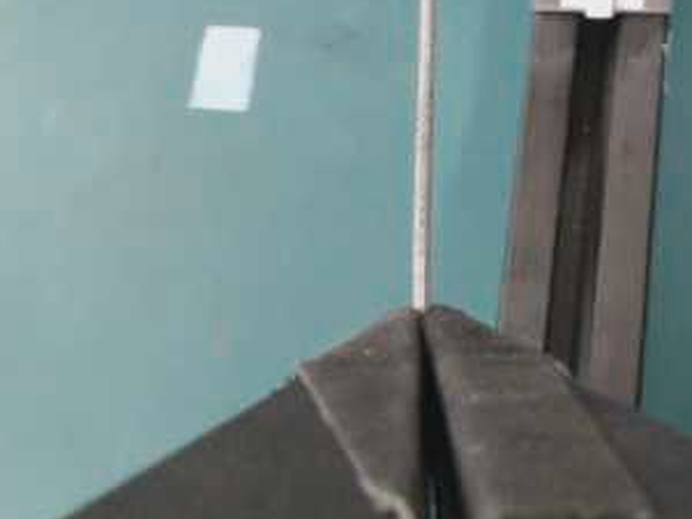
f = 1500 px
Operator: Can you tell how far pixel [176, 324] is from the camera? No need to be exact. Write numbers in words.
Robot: twenty-five centimetres
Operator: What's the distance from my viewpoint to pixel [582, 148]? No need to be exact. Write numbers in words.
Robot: twenty-two centimetres
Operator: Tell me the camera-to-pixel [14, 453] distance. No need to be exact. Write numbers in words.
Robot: twenty-five centimetres
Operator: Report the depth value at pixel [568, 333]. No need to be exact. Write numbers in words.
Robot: twenty centimetres
